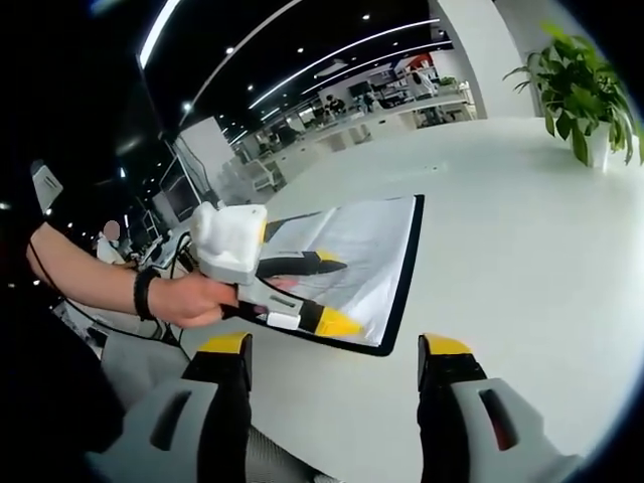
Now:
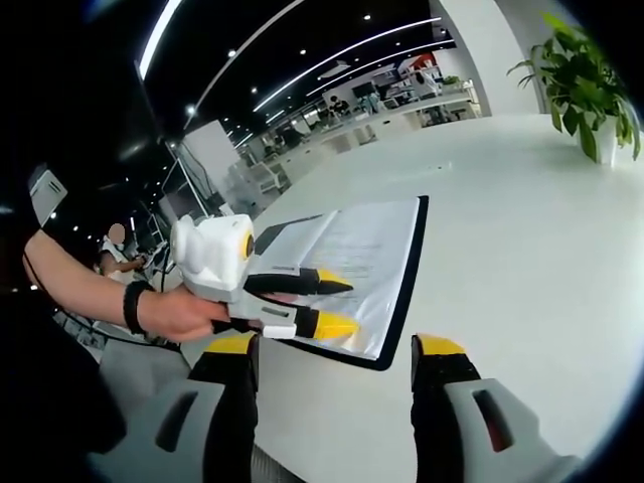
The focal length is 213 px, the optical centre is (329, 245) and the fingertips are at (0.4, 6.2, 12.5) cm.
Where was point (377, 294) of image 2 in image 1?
[376, 288]
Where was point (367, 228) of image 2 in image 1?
[365, 225]
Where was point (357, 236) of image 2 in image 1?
[356, 233]
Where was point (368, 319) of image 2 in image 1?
[369, 311]
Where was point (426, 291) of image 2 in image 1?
[423, 286]
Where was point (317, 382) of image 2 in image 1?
[318, 370]
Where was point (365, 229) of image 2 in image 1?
[363, 226]
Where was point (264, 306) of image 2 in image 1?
[272, 294]
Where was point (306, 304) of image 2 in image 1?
[311, 297]
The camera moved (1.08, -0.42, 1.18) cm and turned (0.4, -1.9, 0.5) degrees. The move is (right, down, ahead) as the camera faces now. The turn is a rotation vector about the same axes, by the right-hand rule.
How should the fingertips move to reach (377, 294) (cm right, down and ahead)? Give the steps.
Same point in image 1: (376, 288)
Lens distortion: small
With the camera's turn undone = (376, 288) rotated by (-0.4, 1.9, -0.5) degrees = (384, 289)
Disparity in x = 384 - 377 = 7 px, too small to triangulate
Depth by eye ≈ 23.4 cm
Right of the camera ≈ 5.4 cm
Down from the camera ≈ 5.5 cm
From the fingertips = (right, down, depth) - fingertips = (5.4, 5.5, 23.4) - (0.4, 6.2, 12.5) = (5.0, -0.7, 10.9) cm
If I closed now, would that point be between the fingertips? no
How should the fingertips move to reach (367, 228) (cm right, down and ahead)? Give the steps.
Same point in image 1: (365, 225)
Lens distortion: small
With the camera's turn undone = (365, 225) rotated by (-0.4, 1.9, -0.5) degrees = (372, 226)
Disparity in x = 372 - 367 = 5 px, too small to triangulate
Depth by eye ≈ 36.2 cm
Right of the camera = (x - centre x) × depth / focal length = (367 - 329) × 36.2 / 213 = 6.5 cm
Down from the camera = (y - centre y) × depth / focal length = (228 - 245) × 36.2 / 213 = -2.9 cm
From the fingertips = (right, down, depth) - fingertips = (6.5, -2.9, 36.2) - (0.4, 6.2, 12.5) = (6.1, -9.1, 23.7) cm
If I closed now, would that point be between the fingertips? no
